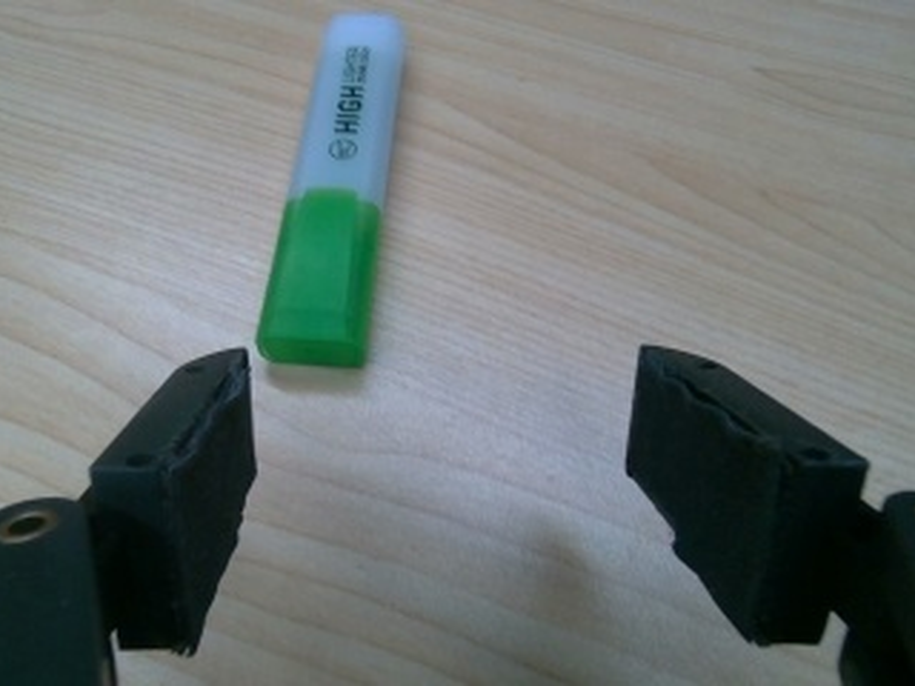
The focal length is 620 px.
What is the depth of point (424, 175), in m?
0.18
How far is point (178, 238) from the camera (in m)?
0.16
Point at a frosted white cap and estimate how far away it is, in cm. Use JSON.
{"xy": [344, 150], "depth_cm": 16.1}
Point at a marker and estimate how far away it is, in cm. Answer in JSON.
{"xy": [315, 321], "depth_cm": 13.4}
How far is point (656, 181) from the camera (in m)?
0.17
